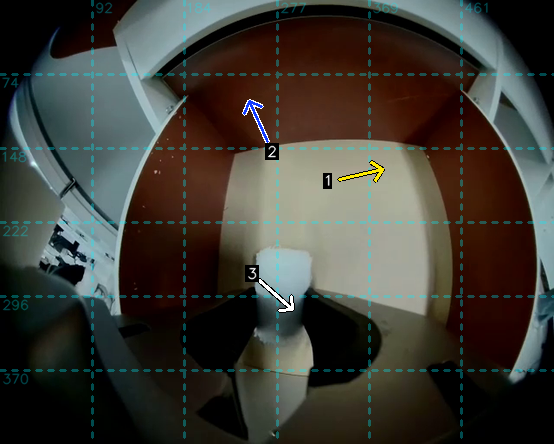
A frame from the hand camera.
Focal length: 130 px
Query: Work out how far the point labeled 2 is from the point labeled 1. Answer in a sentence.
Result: It's about 16.1 cm.
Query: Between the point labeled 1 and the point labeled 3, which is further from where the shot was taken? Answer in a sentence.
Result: The point labeled 1 is farther.
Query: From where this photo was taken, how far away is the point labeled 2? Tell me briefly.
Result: Maybe 10.0 cm.
